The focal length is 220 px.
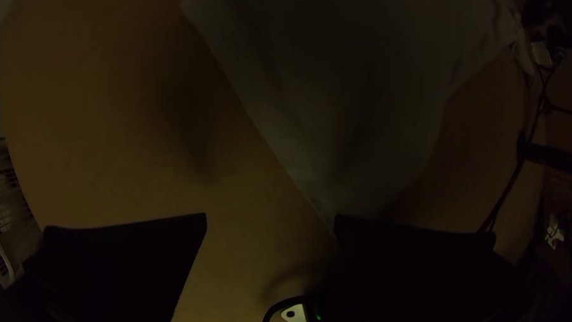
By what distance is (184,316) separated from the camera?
0.506ft

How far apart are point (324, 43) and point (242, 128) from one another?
81 mm

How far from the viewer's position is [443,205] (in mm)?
166

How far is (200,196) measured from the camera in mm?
138

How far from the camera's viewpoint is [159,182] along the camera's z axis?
0.133 meters

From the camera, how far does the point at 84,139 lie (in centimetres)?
11.9

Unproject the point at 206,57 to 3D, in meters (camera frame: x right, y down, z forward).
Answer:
(-0.051, -0.069, 0.124)

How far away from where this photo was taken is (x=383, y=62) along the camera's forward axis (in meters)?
0.138

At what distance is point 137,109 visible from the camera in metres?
0.123

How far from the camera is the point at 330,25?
0.129m

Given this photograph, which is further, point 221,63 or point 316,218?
point 316,218

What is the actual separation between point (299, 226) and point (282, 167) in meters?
0.044

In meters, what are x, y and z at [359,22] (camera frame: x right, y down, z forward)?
(0.056, -0.102, 0.131)

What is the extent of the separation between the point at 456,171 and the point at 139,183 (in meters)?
0.272

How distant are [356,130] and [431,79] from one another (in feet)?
0.295

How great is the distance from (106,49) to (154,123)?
84mm

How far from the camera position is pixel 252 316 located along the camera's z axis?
0.527 ft

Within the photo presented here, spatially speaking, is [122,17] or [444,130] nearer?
[122,17]

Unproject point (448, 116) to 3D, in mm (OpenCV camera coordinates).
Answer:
(146, -39, 152)

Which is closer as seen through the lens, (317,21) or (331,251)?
(317,21)

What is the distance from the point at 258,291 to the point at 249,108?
0.143m
